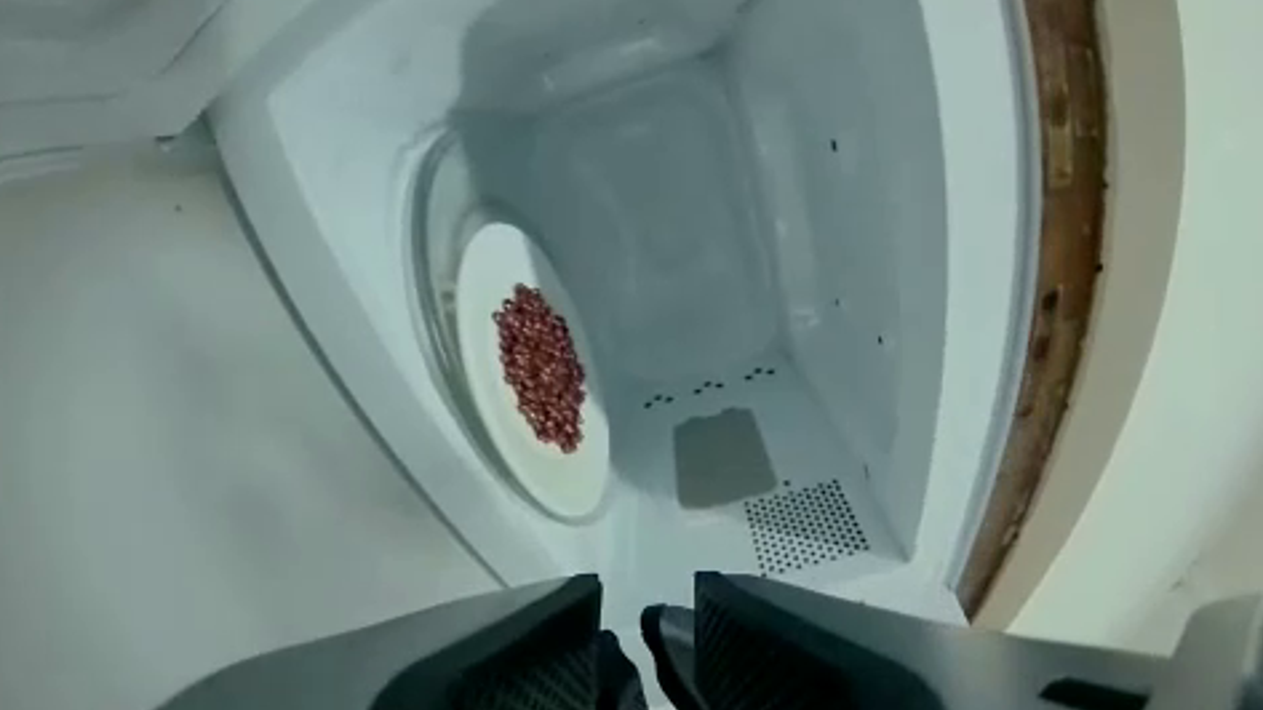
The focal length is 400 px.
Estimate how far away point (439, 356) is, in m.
0.142
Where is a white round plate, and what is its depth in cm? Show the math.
Location: (564, 481)
Opposite edges: (493, 222), (566, 515)
Size in the image = sqrt((566 - 493)**2 + (515 - 222)**2) = 302 px
Actual size ~ 14.8 cm
Distance from the camera = focal length * actual size / size in the image = 400 * 14.8 / 302 = 19.6 cm
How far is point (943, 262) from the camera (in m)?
0.103
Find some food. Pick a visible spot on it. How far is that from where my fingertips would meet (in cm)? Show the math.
Where the fingertips would meet: at (669, 561), depth ~ 11.0 cm
Food: at (540, 361), depth ~ 19.7 cm
Forward = object depth - fingertip depth = 19.7 - 11.0 = 8.7 cm
Right of the fingertips ~ -5.8 cm
Down from the fingertips ~ -6.1 cm
Distance = sqrt(forward**2 + right**2 + down**2) = sqrt(8.7**2 + (-5.8)**2 + (-6.1)**2) = 12.1 cm
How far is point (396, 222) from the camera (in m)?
0.132
